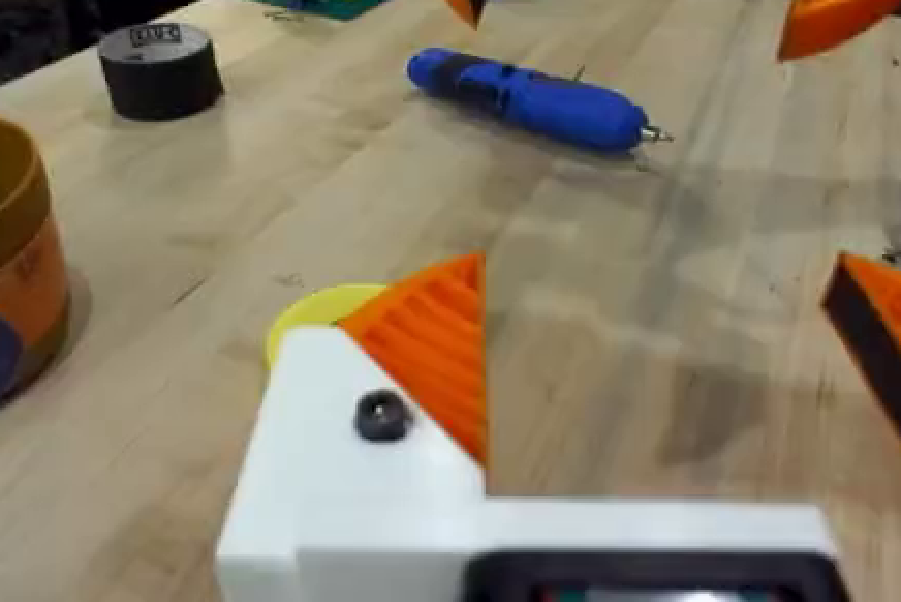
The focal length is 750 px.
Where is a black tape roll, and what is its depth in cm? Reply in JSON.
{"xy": [158, 56], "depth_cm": 58.0}
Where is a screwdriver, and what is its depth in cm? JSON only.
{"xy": [575, 112], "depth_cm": 55.5}
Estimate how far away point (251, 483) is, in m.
0.120
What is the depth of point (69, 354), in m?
0.385
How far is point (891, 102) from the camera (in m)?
0.666
